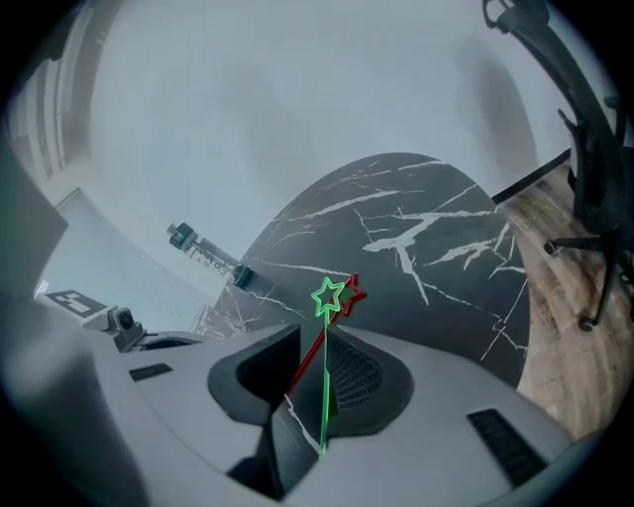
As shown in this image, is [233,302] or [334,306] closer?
[334,306]

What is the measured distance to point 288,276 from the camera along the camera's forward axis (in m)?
0.259

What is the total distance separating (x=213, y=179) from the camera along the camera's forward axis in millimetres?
642

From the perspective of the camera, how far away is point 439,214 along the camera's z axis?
128mm

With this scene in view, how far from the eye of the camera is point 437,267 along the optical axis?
10.5cm

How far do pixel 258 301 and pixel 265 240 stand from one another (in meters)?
0.300

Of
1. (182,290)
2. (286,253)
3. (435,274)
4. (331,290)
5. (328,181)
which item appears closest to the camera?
(435,274)

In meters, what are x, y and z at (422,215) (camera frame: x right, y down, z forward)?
(0.119, -0.041, 0.144)

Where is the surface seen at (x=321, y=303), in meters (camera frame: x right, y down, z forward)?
(0.006, 0.059, 0.166)

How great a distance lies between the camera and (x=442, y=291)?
0.092m

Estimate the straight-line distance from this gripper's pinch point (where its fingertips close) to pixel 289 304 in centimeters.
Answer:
10.9

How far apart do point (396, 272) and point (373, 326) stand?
5.3cm

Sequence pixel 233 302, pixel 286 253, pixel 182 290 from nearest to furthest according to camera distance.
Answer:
pixel 286 253 < pixel 233 302 < pixel 182 290

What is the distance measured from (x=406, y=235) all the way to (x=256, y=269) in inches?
15.07

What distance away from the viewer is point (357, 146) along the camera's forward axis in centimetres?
51.7

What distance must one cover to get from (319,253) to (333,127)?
55.0 centimetres

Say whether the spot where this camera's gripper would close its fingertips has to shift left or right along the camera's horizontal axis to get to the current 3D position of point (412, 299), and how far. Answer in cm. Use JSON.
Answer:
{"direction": "right", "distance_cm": 8.5}

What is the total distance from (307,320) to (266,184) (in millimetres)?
672

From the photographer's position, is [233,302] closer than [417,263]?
No

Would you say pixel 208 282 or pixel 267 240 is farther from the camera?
pixel 208 282

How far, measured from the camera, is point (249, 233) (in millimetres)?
856

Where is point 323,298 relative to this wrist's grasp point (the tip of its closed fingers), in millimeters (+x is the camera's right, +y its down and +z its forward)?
(16, 1, 63)

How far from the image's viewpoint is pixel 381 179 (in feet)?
0.798

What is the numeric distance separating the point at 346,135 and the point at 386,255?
58.3cm

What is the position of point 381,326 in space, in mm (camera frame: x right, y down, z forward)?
(54, 61, 110)

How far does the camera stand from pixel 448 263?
99 millimetres

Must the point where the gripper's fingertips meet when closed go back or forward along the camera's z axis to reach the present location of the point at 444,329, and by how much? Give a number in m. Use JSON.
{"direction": "back", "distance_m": 0.030}
